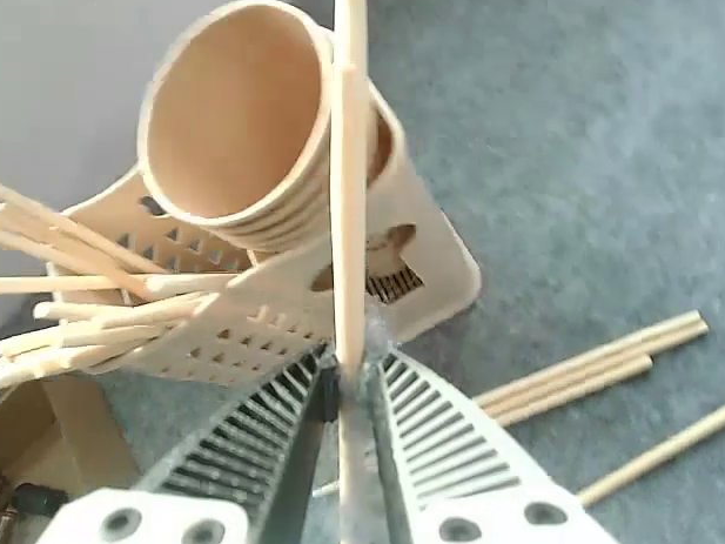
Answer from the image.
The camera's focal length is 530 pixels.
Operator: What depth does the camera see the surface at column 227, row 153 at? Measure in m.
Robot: The camera is 0.202 m from the surface at column 227, row 153.
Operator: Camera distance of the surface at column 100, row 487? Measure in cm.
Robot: The camera is 32.2 cm from the surface at column 100, row 487.
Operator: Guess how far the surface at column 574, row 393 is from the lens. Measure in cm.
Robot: The depth is 27.1 cm.
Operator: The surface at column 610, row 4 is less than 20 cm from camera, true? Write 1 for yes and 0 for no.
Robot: 0
